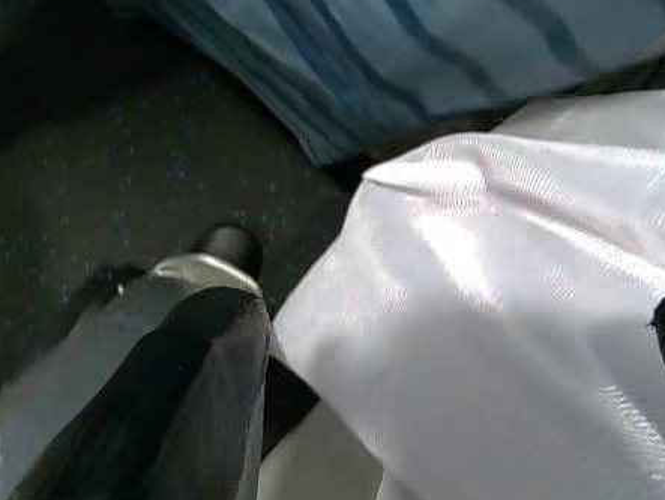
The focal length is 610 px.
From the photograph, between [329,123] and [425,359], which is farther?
[329,123]

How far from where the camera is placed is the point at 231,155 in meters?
0.614

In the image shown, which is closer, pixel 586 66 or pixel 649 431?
pixel 649 431

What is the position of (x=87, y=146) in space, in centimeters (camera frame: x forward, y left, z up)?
(60.3, 23.2, 9.9)

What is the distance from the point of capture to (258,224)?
0.625 m

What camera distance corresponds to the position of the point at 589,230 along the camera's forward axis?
0.569 feet

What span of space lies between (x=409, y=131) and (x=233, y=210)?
30.7cm

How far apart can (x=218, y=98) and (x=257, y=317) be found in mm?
538

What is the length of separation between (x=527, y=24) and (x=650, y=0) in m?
0.043

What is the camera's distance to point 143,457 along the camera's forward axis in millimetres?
62

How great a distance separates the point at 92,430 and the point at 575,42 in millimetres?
224

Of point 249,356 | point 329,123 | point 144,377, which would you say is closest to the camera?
point 144,377

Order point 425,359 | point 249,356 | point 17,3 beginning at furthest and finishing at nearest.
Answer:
point 17,3
point 425,359
point 249,356

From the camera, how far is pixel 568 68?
0.811ft

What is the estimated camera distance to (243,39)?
1.108 feet

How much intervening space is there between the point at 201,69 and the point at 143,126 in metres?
0.079

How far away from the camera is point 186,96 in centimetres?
60.4

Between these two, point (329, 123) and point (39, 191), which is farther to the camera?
point (39, 191)

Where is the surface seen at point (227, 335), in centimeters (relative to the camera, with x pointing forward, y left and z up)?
(8.2, 1.4, -1.1)

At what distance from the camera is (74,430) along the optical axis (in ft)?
0.216

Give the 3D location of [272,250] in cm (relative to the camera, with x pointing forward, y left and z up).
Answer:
(62.9, 6.0, 0.0)

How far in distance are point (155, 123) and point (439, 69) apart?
0.404 m

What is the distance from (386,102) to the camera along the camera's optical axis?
31.3 cm
